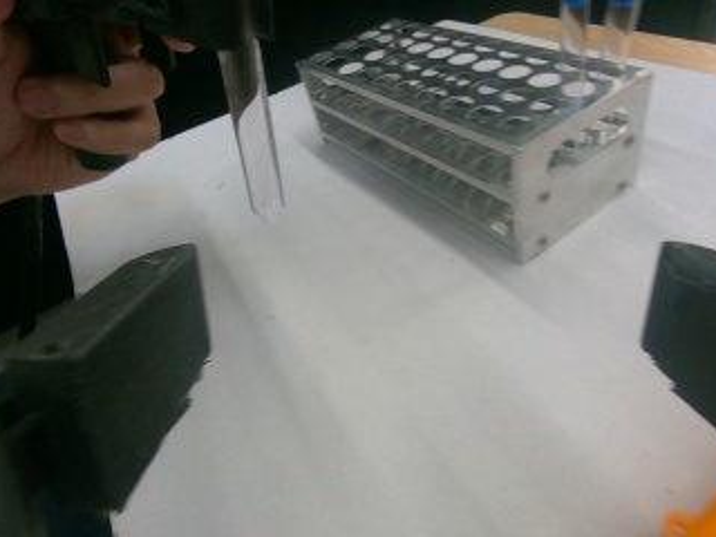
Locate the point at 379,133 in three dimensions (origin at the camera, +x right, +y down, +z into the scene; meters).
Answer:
(0.015, -0.094, 0.337)

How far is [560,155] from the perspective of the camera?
0.800 feet

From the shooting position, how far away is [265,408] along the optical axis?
9.59 inches

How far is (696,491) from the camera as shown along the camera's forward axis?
16.6 cm

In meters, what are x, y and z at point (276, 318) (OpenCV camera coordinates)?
(-0.047, 0.029, 0.289)

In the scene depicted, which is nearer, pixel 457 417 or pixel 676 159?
pixel 457 417

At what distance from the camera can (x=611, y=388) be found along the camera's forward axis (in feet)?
0.667

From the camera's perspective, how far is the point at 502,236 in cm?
27.5

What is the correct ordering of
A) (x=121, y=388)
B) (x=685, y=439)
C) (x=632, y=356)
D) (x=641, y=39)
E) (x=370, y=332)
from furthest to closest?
1. (x=641, y=39)
2. (x=370, y=332)
3. (x=632, y=356)
4. (x=685, y=439)
5. (x=121, y=388)

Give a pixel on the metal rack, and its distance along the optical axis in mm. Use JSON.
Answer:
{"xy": [477, 124], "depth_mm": 250}

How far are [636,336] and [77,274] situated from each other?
0.376 metres

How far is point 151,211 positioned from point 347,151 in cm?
17.3

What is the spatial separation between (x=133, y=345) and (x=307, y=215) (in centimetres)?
29.1

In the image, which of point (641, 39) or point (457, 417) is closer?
point (457, 417)

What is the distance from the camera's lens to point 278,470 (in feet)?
0.712

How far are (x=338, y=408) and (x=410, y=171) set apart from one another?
172 millimetres

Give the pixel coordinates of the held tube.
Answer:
(253,124)

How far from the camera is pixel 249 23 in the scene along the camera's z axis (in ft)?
0.550

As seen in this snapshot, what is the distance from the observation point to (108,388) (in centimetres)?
6.7
